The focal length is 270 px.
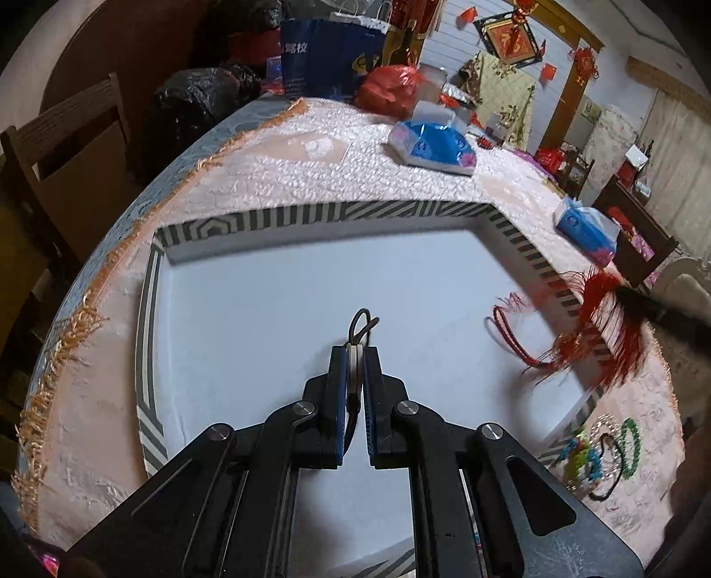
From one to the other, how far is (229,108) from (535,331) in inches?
33.42

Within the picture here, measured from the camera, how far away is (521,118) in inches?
82.22

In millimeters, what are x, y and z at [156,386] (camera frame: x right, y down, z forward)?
(-100, 49, 107)

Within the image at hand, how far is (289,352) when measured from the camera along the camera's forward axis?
158 mm

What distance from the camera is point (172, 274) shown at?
17.2cm

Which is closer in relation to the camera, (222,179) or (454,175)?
(222,179)

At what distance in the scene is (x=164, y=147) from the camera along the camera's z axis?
1.647ft

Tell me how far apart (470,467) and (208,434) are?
0.245 ft

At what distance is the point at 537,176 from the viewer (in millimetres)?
600

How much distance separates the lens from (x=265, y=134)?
37.6cm

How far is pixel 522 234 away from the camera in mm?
245

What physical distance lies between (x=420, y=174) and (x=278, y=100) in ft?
1.603

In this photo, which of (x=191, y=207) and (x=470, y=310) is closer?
(x=470, y=310)

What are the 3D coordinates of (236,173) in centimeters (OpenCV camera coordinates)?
(-13.7, -13.9, 28.3)

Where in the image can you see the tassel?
[596,320]

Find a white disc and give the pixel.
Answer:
[353,364]

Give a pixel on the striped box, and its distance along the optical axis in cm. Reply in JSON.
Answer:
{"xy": [311, 214], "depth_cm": 20.6}

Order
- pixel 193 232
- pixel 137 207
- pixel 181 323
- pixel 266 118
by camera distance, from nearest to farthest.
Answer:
pixel 181 323, pixel 193 232, pixel 137 207, pixel 266 118

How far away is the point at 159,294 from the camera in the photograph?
0.466ft

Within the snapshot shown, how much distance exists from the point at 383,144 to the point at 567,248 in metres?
0.361
